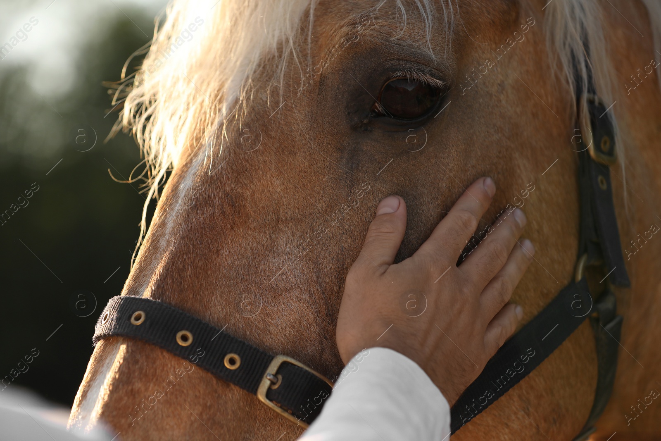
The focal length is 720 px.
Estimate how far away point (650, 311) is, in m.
0.594
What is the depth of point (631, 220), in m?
0.594
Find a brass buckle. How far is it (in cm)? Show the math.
Pixel: (268, 384)
Opposite edges: (281, 414), (285, 355)
Apparent size = √((285 − 281)² + (414 − 355)²) = 59 px
Physical size ≈ 4.0 cm
Depth = focal length × physical size / apparent size = 720 × 4.0 / 59 = 48.8 cm
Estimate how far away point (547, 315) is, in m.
0.551
